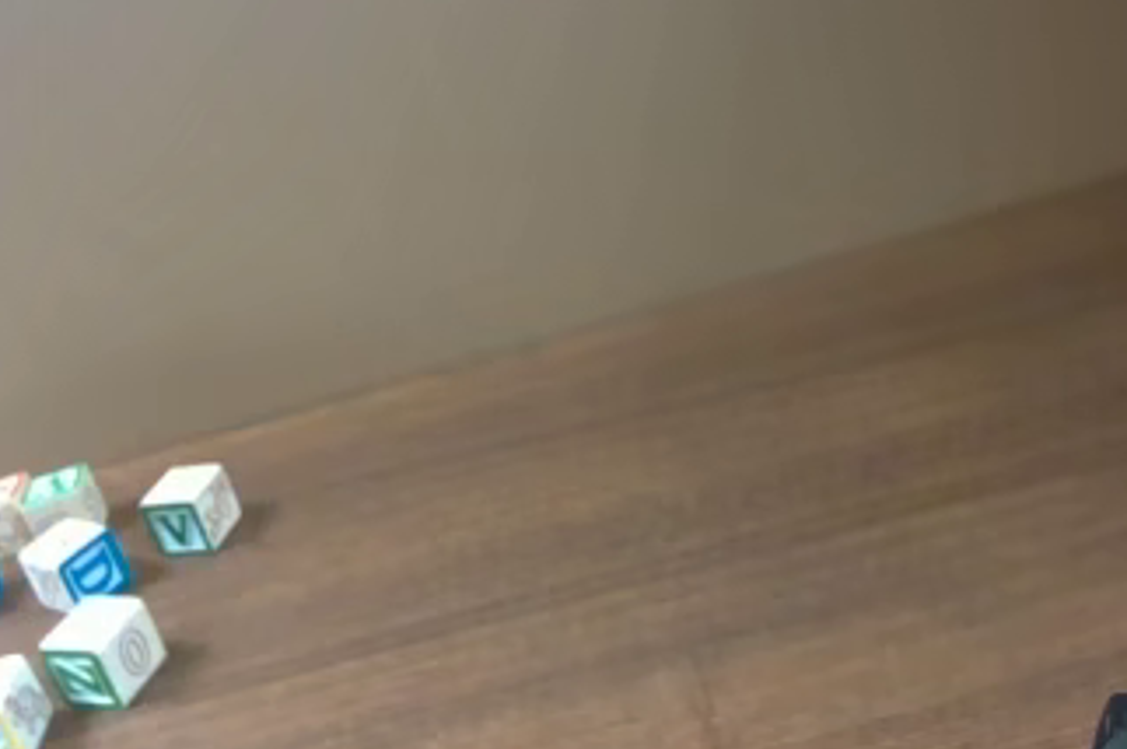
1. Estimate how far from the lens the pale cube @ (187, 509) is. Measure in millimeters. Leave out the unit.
516
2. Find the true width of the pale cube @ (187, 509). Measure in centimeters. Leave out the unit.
4.2
